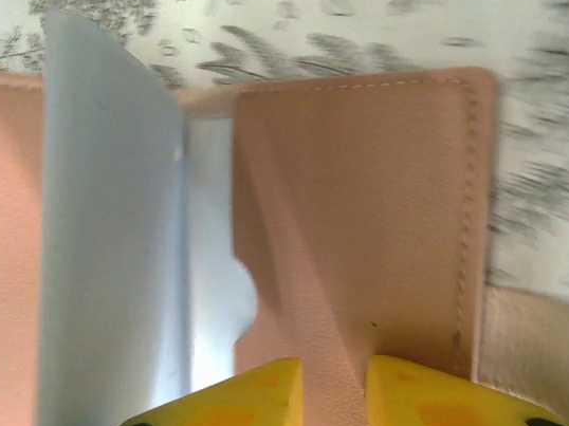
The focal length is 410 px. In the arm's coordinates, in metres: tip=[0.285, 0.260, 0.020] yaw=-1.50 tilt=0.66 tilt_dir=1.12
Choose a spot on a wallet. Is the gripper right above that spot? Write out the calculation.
Wallet: pixel (343, 215)
Spot straight below the gripper: (349, 368)
Error right in the image ≈ -0.001 m
Error up in the image ≈ 0.036 m
Image right, in the arm's axes = (cos(yaw), sin(yaw)) = (cos(-1.50), sin(-1.50)) = (0.071, -0.997)
Image up, in the arm's axes = (-sin(yaw), cos(yaw)) = (0.997, 0.071)
Move = error right × image right + error up × image up = -0.001 × (0.071, -0.997) + 0.036 × (0.997, 0.071) = (0.036, 0.004) m
Target = tip + move = (0.285, 0.260) + (0.036, 0.004) = (0.321, 0.264) m
Distance to move = √(0.036² + 0.004²) = 0.036 m
Lined up (within 0.02 m)? 0.036 ≥ 0.02, so no
